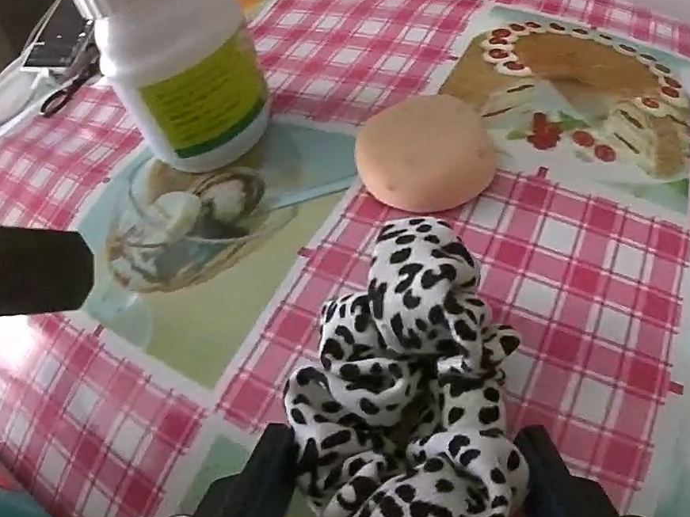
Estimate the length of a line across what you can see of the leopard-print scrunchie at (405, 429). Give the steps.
Physical size ≈ 4.8 cm
Edges: (292, 431), (505, 402)
Apparent size = √((505 − 292)² + (431 − 402)²) = 215 px
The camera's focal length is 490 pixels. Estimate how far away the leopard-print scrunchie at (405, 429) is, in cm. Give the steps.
Depth = focal length × physical size ÷ apparent size = 490 × 4.8 ÷ 215 = 10.9 cm
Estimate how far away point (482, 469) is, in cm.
8.9
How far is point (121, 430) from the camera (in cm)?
13.2
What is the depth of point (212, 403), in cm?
13.4
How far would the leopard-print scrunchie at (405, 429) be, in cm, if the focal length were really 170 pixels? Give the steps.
Depth = focal length × physical size ÷ apparent size = 170 × 4.8 ÷ 215 = 3.8 cm
